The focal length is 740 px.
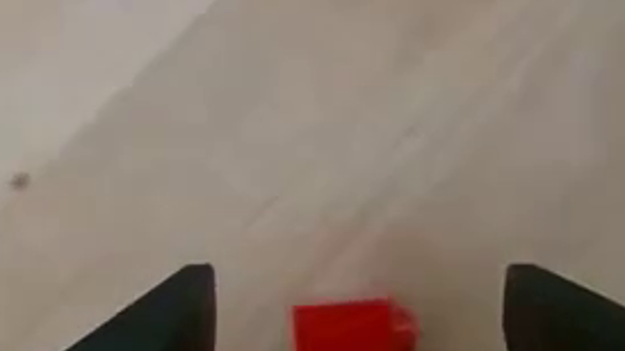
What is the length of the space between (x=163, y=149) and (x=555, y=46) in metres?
0.101

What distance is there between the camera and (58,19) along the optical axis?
189mm

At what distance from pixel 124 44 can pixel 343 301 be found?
8.6 cm

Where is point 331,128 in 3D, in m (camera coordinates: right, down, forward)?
(0.005, -0.012, 0.184)

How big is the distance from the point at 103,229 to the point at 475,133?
0.313ft

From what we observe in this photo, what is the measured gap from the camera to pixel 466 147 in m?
0.183

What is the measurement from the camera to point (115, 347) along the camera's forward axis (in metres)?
0.077

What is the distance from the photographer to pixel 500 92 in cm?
18.4

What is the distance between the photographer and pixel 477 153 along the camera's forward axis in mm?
183

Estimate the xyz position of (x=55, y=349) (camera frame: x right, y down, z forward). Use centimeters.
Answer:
(-6.4, 4.4, 18.2)

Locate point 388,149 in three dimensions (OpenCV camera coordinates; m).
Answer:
(0.019, -0.006, 0.183)

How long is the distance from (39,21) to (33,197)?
4.6 cm

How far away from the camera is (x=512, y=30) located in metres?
0.185

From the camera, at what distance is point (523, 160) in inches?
7.18

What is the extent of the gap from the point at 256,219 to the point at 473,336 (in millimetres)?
59

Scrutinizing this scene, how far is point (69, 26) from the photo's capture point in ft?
0.620

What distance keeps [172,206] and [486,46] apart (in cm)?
8.8

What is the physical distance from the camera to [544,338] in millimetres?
90
